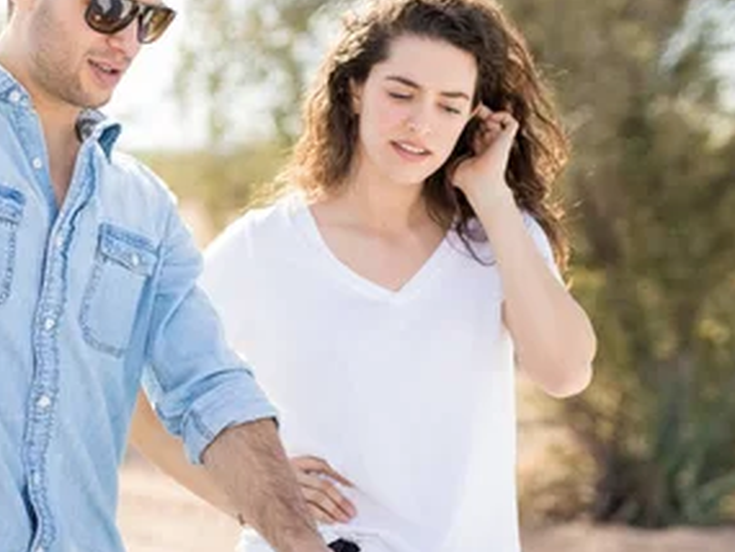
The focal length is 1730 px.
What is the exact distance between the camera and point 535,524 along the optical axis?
34.6 feet

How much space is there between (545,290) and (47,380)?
1.07 meters

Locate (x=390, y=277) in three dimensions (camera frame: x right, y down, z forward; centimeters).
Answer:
(4, 0, 331)

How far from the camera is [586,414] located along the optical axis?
1065 centimetres

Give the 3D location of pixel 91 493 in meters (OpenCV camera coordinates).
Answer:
(-0.42, 0.33, 2.63)

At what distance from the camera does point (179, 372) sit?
283 cm

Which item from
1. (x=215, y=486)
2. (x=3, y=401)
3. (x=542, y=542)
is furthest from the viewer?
(x=542, y=542)

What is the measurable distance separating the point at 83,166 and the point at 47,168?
0.21ft

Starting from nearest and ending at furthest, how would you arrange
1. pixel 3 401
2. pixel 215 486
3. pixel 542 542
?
pixel 3 401 < pixel 215 486 < pixel 542 542

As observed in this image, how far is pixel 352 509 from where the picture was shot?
124 inches

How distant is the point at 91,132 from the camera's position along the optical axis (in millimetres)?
2800

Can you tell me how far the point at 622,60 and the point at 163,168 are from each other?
11.5ft

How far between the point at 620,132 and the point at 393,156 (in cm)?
739

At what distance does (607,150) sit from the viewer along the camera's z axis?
407 inches

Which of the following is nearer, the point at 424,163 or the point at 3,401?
the point at 3,401

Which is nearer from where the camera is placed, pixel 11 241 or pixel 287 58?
pixel 11 241

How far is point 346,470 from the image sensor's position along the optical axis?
10.5ft

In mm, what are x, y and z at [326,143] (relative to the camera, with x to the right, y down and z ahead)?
(-86, -277, 3630)

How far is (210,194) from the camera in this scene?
37.9 feet

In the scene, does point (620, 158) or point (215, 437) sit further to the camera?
point (620, 158)

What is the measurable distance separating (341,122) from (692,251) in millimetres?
7385

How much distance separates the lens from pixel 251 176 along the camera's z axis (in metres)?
11.2

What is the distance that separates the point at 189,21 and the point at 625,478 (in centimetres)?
405
